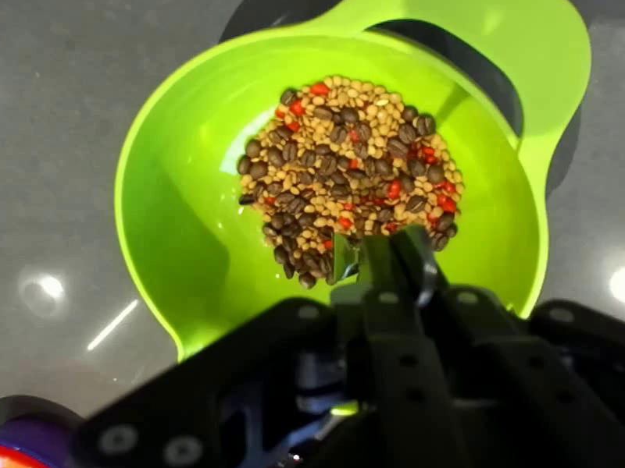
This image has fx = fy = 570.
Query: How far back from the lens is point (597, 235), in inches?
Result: About 12.2 inches
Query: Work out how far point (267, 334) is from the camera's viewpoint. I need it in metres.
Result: About 0.112 metres
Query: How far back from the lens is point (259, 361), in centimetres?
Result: About 10.3 centimetres
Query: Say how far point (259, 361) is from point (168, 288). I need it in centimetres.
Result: About 21.0 centimetres
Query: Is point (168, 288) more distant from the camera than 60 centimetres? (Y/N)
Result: N
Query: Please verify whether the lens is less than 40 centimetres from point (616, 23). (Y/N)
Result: Y
